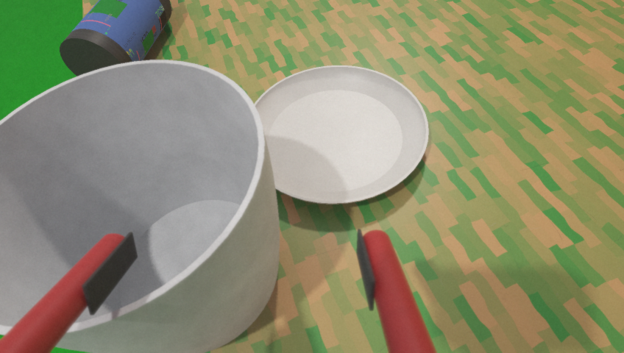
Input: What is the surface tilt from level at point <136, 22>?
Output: Approx. 63°.
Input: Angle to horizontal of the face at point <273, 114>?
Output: Approx. 28°.
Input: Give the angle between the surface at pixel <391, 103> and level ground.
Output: Approx. 28°.
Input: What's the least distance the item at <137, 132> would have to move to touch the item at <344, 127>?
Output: Approx. 0.6 inches.
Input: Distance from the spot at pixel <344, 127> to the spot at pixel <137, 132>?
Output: Approx. 6.8 inches.
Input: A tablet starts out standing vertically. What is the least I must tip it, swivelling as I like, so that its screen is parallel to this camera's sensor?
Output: Approx. 55°.
